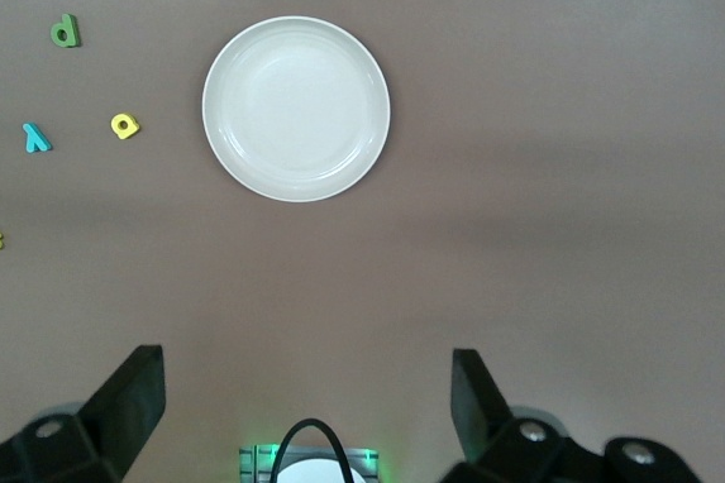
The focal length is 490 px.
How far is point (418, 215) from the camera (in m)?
0.581
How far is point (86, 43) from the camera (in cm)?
51.8
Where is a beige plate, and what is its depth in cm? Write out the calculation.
Position in the image: (296, 108)
Endpoints: (201, 110), (390, 110)
Size in pixels = 390 - 201 = 189 px
Actual size ≈ 19.9 cm
Depth = focal length · actual size / size in pixels = 490 · 19.9 / 189 = 51.6 cm
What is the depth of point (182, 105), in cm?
54.0
